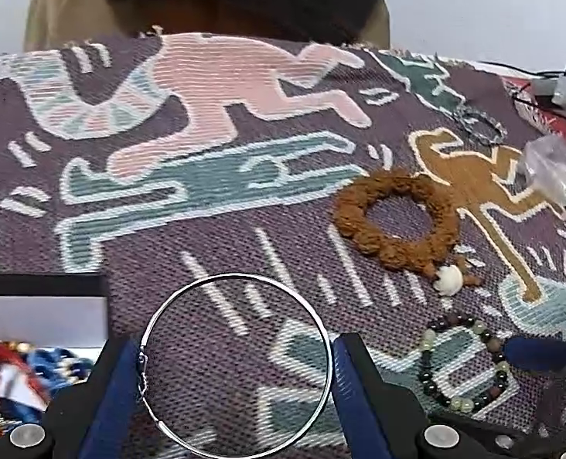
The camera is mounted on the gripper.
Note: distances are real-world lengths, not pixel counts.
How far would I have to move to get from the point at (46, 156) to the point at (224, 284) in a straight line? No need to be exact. about 15 cm
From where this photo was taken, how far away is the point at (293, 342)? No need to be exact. about 24 cm
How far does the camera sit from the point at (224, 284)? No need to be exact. about 26 cm
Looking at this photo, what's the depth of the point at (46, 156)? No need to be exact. about 29 cm
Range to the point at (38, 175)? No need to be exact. about 28 cm
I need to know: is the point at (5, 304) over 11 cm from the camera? yes
